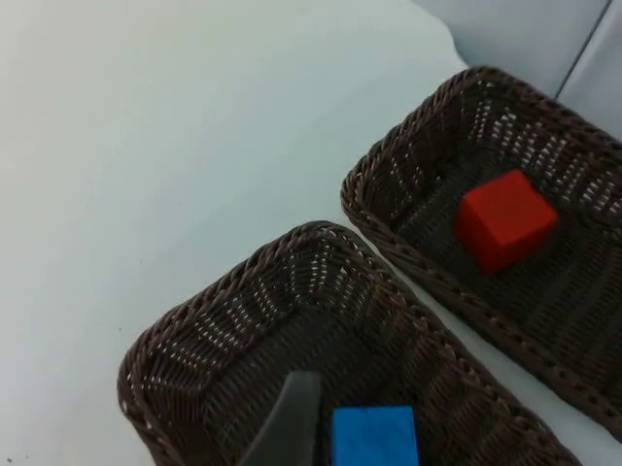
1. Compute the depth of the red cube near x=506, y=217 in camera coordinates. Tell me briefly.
Depth: 423 mm.
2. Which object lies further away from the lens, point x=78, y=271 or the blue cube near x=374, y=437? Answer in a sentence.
Point x=78, y=271, it's more distant.
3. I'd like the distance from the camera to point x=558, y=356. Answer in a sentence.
It's about 433 mm away.
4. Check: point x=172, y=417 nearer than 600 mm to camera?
yep
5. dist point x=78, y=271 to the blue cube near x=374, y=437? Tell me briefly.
About 271 mm apart.
